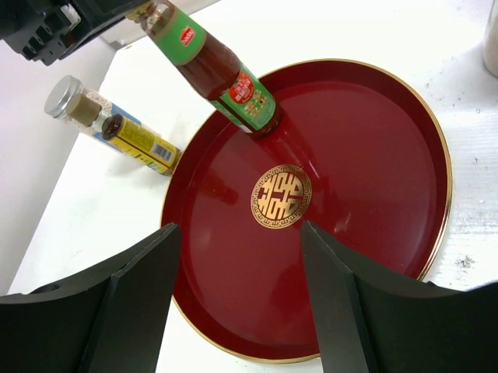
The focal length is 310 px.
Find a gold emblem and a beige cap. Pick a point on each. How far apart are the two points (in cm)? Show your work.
Gold emblem: at (281, 197), depth ~ 31.5 cm
Beige cap: at (82, 109), depth ~ 32.7 cm
Gap across the image ~ 23.3 cm
Depth gap = 32.7 - 31.5 = 1.2 cm
Distance = sqrt(gap across the image**2 + depth gap**2) = sqrt(23.3**2 + 1.2**2) = 23.3 cm
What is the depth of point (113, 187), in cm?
51.3
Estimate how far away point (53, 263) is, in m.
0.532
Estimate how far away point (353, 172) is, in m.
0.281
